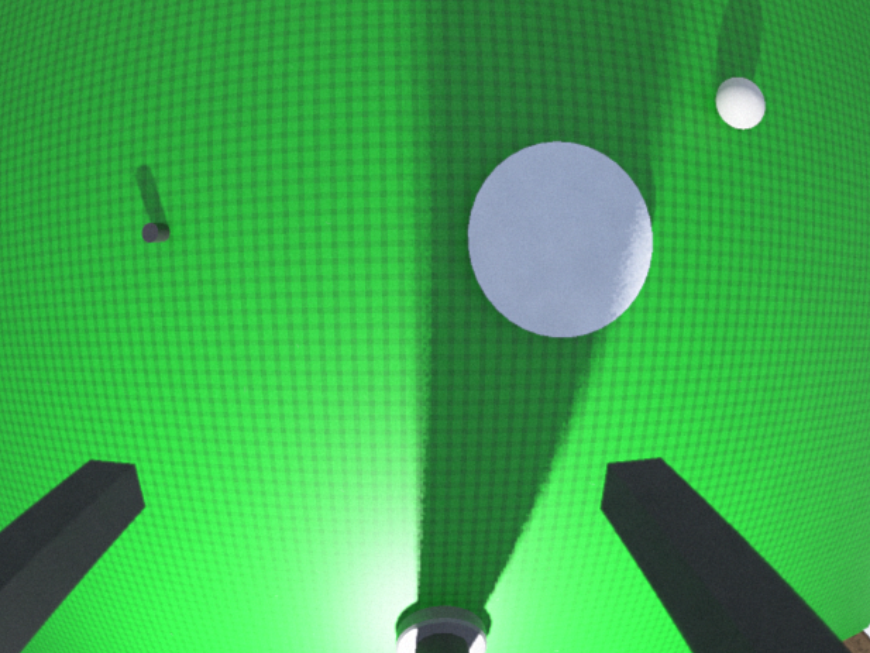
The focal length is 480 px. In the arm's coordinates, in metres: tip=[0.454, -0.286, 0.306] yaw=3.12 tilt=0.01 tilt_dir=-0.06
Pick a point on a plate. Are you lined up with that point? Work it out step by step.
Plate: pixel (560, 239)
Where the gripper would land: (398, 310)
Offset right in the image ≈ 0.120 m
Offset up in the image ≈ 0.052 m
Image right, in the arm's axes = (cos(yaw), sin(yaw)) = (cos(3.12), sin(3.12)) = (-1.000, 0.022)
Image up, in the arm's axes = (-sin(yaw), cos(yaw)) = (-0.022, -1.000)
Move = offset right × image right + offset up × image up = 0.120 × (-1.000, 0.022) + 0.052 × (-0.022, -1.000) = (-0.121, -0.049) m
Target = tip + move = (0.454, -0.286) + (-0.121, -0.049) = (0.333, -0.335) m
Length of the move = √((-0.121)² + (-0.049)²) = 0.131 m
Lined up (within 0.02 m)? 0.131 ≥ 0.02, so no
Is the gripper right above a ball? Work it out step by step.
Ball: pixel (740, 102)
Where the gripper would land: (398, 310)
Offset right in the image ≈ 0.267 m
Offset up in the image ≈ 0.166 m
Image right, in the arm's axes = (cos(yaw), sin(yaw)) = (cos(3.12), sin(3.12)) = (-1.000, 0.022)
Image up, in the arm's axes = (-sin(yaw), cos(yaw)) = (-0.022, -1.000)
Move = offset right × image right + offset up × image up = 0.267 × (-1.000, 0.022) + 0.166 × (-0.022, -1.000) = (-0.271, -0.160) m
Target = tip + move = (0.454, -0.286) + (-0.271, -0.160) = (0.183, -0.446) m
Length of the move = √((-0.271)² + (-0.160)²) = 0.315 m
Lined up (within 0.02 m)? 0.315 ≥ 0.02, so no
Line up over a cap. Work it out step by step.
Cap: pixel (155, 232)
Where the gripper would land: (398, 310)
Offset right in the image ≈ -0.179 m
Offset up in the image ≈ 0.068 m
Image right, in the arm's axes = (cos(yaw), sin(yaw)) = (cos(3.12), sin(3.12)) = (-1.000, 0.022)
Image up, in the arm's axes = (-sin(yaw), cos(yaw)) = (-0.022, -1.000)
Move = offset right × image right + offset up × image up = -0.179 × (-1.000, 0.022) + 0.068 × (-0.022, -1.000) = (0.178, -0.072) m
Target = tip + move = (0.454, -0.286) + (0.178, -0.072) = (0.632, -0.358) m
Length of the move = √(0.178² + (-0.072)²) = 0.192 m
Lined up already (within 0.02 m)? 0.192 ≥ 0.02, so no
